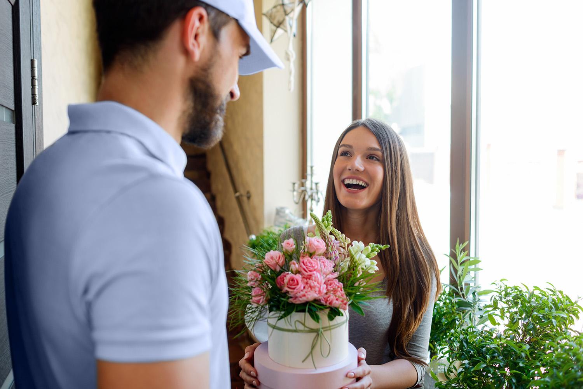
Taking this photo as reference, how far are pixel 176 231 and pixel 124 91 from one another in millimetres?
248

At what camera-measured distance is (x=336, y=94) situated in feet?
11.3

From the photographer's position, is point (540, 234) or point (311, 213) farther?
point (540, 234)

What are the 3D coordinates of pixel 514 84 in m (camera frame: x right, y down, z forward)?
(0.92, -0.46, 1.91)

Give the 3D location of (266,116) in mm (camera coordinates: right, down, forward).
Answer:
(-202, -633, 3725)

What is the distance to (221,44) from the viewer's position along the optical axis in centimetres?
65

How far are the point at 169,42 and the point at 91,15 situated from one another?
3672 mm

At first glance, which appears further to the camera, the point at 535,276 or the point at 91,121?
the point at 535,276

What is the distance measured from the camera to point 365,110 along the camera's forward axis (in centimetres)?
304

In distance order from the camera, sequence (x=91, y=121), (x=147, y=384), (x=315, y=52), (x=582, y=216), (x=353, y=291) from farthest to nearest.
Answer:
(x=315, y=52)
(x=582, y=216)
(x=353, y=291)
(x=91, y=121)
(x=147, y=384)

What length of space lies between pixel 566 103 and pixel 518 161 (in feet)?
1.02

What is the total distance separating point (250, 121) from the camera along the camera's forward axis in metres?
4.14

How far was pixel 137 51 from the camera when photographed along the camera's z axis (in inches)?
24.1

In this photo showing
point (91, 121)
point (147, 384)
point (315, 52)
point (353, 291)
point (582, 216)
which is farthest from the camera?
point (315, 52)

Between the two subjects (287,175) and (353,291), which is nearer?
(353,291)

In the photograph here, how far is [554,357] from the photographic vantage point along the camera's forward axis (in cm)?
98

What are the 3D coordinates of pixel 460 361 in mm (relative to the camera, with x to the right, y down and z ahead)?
(512, 506, 1400)

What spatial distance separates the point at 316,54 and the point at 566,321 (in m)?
2.84

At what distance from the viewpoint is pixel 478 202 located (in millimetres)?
2098

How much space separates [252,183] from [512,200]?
2.57 metres

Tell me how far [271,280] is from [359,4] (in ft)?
8.19

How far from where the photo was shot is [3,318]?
1.09m

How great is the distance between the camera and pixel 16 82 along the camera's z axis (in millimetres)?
1183
